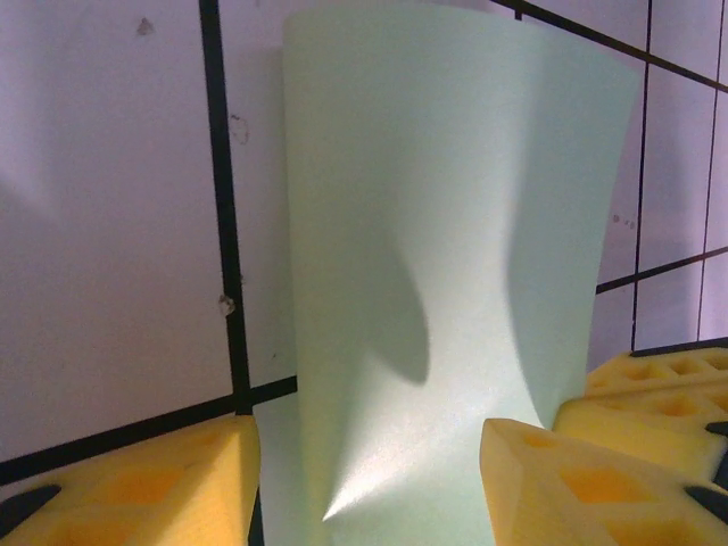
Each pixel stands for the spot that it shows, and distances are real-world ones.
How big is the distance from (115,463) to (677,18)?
11.24 inches

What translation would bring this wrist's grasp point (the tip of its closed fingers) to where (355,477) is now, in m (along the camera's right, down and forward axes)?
(-0.003, 0.013, 0.012)

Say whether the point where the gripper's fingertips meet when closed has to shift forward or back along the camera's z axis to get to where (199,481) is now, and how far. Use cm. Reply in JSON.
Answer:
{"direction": "back", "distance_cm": 2.8}

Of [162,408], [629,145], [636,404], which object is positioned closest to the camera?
[162,408]

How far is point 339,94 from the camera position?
0.089 meters

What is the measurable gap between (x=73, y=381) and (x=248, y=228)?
0.137ft

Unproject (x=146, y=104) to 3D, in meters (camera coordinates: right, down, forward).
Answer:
(-0.038, -0.030, 0.079)

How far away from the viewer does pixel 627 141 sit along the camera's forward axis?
0.195 metres

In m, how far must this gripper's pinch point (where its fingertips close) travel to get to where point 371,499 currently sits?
0.025

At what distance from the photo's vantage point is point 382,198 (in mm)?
95

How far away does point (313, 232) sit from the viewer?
0.309 ft

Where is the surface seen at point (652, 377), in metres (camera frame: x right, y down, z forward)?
(0.091, 0.032, 0.139)

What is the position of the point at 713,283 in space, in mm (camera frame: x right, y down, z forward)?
(232, 5, 293)

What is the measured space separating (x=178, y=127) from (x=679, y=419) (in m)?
0.137

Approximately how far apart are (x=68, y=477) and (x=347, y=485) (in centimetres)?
5.9

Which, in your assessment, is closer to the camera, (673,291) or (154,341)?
(154,341)

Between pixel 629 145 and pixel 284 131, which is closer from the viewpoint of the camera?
pixel 284 131

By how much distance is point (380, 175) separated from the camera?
94 mm

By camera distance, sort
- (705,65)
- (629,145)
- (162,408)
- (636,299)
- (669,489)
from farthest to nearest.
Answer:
(705,65), (636,299), (629,145), (162,408), (669,489)

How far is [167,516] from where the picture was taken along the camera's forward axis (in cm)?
5.8

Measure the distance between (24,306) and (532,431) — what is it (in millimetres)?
90

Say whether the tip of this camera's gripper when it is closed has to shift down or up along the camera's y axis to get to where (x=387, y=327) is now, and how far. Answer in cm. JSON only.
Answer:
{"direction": "up", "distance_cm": 2.3}

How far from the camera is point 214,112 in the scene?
0.283 feet

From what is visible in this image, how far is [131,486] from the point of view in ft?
0.231

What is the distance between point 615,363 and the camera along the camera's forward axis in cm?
14.9

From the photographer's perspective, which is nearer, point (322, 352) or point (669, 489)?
point (669, 489)

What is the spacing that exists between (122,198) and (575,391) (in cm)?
13.4
